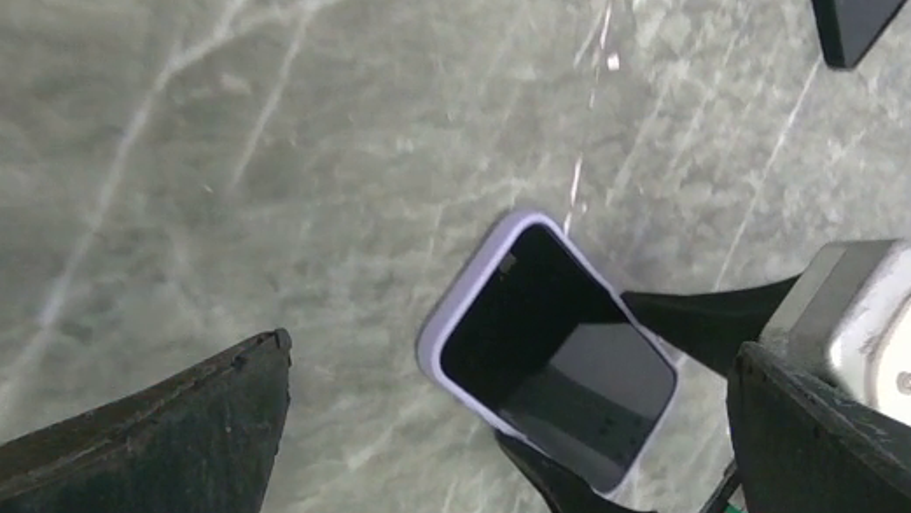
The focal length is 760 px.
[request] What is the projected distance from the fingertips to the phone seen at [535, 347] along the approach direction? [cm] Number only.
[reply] 9.1
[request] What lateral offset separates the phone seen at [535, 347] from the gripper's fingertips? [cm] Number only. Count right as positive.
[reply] 0.5
